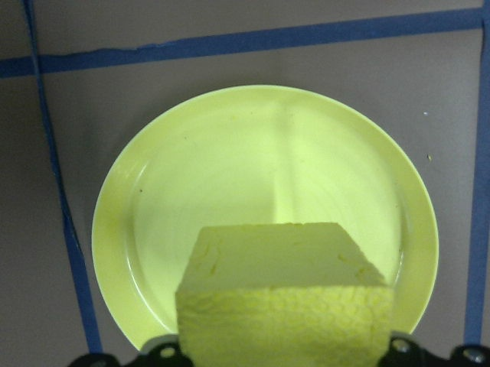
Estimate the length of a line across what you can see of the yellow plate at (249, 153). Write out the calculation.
True size ≈ 19.6 cm
Opposite edges: (93, 223), (430, 202)
Apparent size = √((430 - 93)² + (223 - 202)²) = 338 px
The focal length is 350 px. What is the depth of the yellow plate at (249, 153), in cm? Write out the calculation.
Depth = focal length × true size / apparent size = 350 × 19.6 / 338 = 20.3 cm
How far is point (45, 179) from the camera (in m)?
0.219
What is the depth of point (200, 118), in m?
0.200
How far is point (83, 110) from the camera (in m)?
0.208
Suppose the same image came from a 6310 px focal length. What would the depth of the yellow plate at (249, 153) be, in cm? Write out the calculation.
Depth = focal length × true size / apparent size = 6310 × 19.6 / 338 = 365.9 cm
